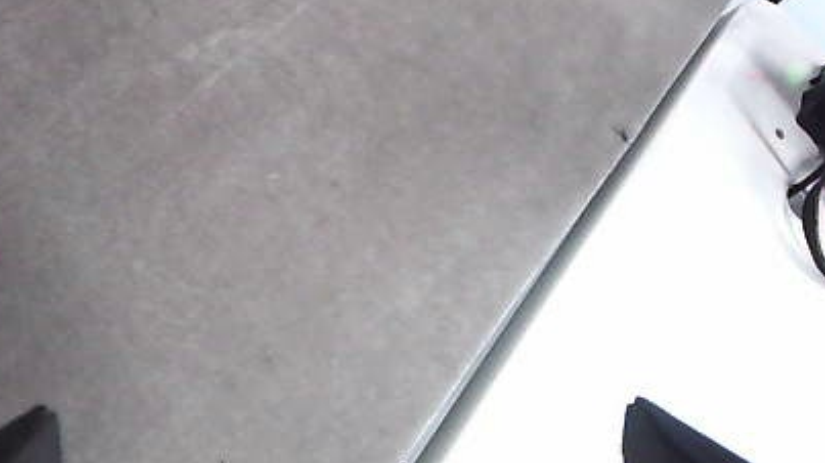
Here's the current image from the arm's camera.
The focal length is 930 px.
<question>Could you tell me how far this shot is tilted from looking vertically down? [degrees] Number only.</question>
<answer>35</answer>
